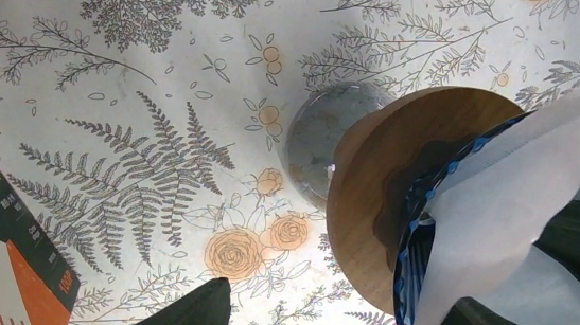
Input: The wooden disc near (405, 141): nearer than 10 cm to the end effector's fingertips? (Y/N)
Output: Y
